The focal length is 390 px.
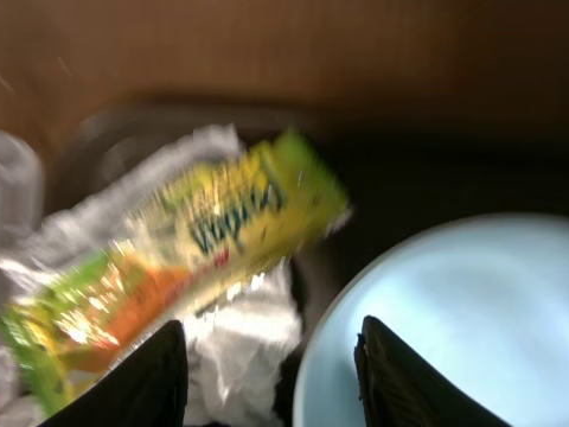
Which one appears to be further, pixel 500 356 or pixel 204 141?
pixel 204 141

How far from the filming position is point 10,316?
0.132m

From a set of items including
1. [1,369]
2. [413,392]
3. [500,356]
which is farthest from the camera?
[1,369]

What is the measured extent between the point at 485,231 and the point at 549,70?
3.22 inches

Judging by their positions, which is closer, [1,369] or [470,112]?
[470,112]

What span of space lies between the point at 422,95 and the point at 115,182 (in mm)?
143

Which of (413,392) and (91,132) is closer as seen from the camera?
(413,392)

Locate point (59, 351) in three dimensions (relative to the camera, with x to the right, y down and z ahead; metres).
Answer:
(-0.079, 0.049, 0.131)

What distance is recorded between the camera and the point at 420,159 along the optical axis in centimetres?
16.1

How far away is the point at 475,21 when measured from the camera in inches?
6.32

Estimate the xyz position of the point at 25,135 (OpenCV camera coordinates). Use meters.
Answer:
(-0.133, -0.040, 0.189)

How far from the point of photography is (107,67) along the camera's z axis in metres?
0.185

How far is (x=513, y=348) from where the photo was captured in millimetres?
132

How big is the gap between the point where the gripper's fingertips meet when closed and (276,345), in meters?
0.064

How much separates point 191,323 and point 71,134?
117mm

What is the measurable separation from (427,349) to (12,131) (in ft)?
0.714

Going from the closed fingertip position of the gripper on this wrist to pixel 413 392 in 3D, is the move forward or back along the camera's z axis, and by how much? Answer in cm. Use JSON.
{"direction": "back", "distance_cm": 3.3}

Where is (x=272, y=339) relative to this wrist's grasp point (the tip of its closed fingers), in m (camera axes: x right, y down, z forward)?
(0.000, 0.016, 0.059)

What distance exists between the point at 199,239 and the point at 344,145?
0.072 metres

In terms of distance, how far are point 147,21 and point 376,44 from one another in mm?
110

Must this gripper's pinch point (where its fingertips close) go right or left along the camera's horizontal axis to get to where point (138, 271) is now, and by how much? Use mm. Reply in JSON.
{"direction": "left", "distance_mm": 48}

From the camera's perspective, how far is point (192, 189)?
0.490 feet

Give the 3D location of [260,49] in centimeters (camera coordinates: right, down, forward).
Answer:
(-1.1, -7.5, 17.4)

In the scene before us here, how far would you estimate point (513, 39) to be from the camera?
0.519 feet

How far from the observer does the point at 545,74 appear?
0.156 metres

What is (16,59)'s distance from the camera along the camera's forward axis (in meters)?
0.194

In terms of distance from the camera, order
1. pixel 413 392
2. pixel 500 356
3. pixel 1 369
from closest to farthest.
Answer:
pixel 413 392 → pixel 500 356 → pixel 1 369
